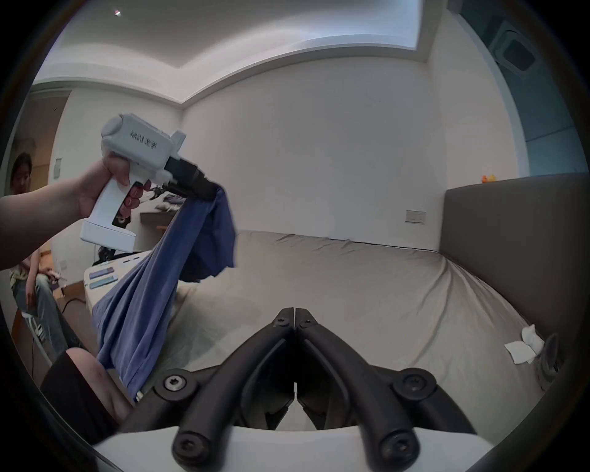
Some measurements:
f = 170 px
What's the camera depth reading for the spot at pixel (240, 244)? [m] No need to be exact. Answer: 1.3
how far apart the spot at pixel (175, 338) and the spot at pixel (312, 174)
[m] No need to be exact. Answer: 1.4
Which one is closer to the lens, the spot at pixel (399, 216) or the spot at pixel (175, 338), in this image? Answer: spot at pixel (175, 338)
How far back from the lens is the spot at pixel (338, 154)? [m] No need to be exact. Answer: 1.3
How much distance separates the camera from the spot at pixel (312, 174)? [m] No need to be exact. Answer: 1.4
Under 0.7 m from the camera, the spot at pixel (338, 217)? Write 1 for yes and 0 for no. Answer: 0
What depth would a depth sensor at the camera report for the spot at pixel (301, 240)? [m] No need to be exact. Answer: 1.5
